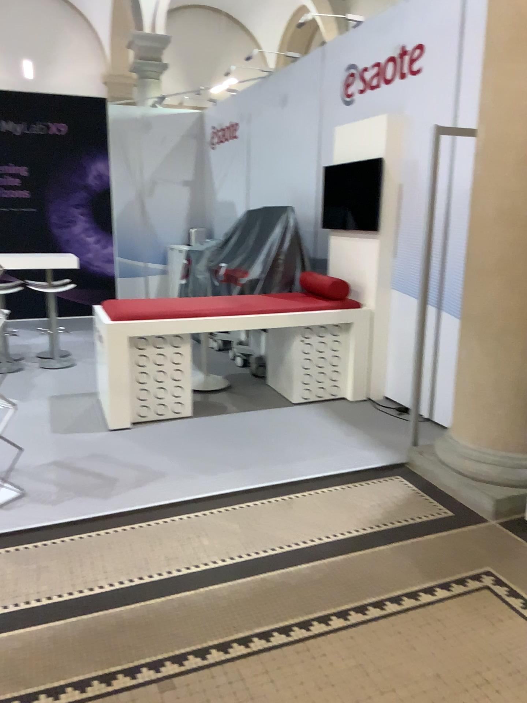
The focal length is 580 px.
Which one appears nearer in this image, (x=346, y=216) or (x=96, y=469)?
(x=96, y=469)

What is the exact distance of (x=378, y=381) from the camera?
15.5 feet

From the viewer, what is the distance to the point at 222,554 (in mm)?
2555

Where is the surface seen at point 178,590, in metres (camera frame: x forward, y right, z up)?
(2.32, -0.33, -0.98)

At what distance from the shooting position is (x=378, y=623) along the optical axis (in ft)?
7.07

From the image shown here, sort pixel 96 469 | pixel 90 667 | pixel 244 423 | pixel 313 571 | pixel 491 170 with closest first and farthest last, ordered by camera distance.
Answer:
pixel 90 667
pixel 313 571
pixel 491 170
pixel 96 469
pixel 244 423

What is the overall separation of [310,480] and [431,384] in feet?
3.02

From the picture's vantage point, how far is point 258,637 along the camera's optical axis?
207 centimetres

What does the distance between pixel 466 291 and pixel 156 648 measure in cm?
219

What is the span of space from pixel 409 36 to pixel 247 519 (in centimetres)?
351

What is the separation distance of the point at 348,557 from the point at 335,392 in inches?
87.8

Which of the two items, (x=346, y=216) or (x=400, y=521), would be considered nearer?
(x=400, y=521)

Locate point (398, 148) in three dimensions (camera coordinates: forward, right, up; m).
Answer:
(4.25, 0.99, 1.42)

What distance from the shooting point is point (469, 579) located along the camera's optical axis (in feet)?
7.87

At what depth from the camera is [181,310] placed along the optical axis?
14.1 ft

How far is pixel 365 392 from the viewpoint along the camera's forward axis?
4.79m

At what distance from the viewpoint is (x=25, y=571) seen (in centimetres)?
243

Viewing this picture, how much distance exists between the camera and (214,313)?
4.28 meters

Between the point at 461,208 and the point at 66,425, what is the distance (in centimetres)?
302

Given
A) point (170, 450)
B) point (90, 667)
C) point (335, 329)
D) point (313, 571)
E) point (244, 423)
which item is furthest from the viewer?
point (335, 329)

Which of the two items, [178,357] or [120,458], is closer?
[120,458]

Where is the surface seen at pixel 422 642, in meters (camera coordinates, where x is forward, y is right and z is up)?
(2.06, 0.57, -1.06)

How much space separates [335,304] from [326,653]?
289cm
